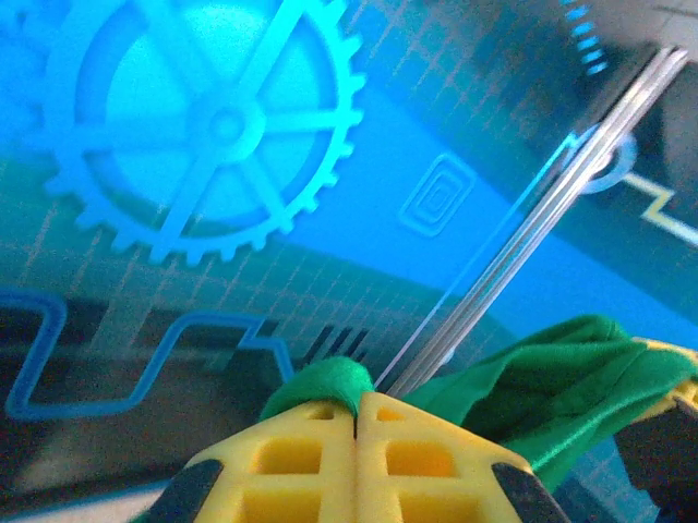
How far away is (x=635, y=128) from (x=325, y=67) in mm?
610

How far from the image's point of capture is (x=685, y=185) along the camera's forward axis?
65.6 centimetres

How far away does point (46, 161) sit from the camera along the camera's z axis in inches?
11.86

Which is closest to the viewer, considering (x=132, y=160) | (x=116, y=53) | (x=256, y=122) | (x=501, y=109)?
(x=116, y=53)

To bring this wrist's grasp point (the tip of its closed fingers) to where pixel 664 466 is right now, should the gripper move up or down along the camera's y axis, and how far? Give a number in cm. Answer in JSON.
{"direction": "down", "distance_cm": 6.0}

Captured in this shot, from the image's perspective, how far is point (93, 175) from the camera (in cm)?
32.5

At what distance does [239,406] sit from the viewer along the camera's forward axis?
619 mm

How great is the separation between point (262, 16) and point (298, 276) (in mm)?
290

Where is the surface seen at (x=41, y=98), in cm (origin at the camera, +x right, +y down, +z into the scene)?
(-20.4, -10.8, 27.9)

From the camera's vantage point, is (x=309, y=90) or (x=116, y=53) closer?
(x=116, y=53)

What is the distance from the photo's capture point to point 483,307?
32.18 inches

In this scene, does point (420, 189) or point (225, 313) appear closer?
point (225, 313)

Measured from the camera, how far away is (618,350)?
202mm

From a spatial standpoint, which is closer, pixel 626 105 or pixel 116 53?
pixel 116 53

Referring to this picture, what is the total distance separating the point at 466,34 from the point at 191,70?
0.972 feet

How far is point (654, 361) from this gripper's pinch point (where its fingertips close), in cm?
17.5

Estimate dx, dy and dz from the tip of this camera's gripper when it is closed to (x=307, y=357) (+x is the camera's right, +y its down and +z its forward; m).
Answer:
(-0.065, 0.114, 0.554)

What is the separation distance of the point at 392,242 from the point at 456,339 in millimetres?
336

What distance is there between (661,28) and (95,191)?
832 millimetres

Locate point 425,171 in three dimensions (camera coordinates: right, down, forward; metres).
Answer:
(0.100, -0.116, 0.551)

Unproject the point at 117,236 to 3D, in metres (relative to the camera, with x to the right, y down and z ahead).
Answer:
(-0.200, -0.021, 0.364)

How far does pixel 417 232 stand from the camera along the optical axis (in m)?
0.62

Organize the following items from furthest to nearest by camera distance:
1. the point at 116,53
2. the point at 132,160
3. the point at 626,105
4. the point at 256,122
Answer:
the point at 626,105, the point at 256,122, the point at 132,160, the point at 116,53

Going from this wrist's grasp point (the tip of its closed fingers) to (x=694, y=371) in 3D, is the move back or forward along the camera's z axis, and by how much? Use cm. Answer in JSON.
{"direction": "forward", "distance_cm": 10.4}

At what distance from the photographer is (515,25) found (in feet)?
1.60

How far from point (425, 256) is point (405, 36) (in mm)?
339

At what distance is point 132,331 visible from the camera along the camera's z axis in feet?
1.41
